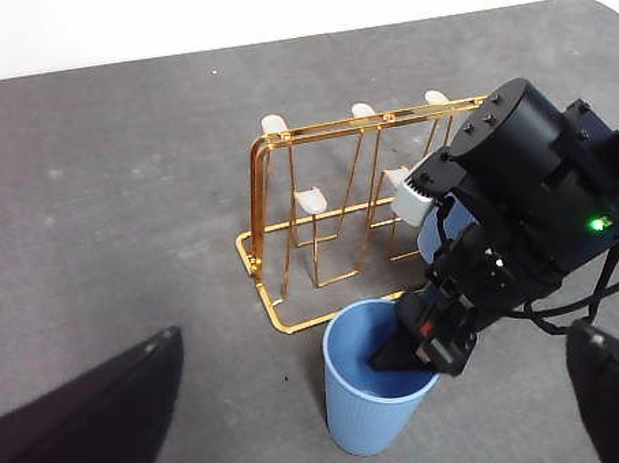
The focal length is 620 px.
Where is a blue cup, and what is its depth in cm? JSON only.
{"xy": [370, 405], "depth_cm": 40.6}
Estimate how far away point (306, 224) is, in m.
0.65
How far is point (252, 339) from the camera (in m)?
0.54
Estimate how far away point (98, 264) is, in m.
0.58
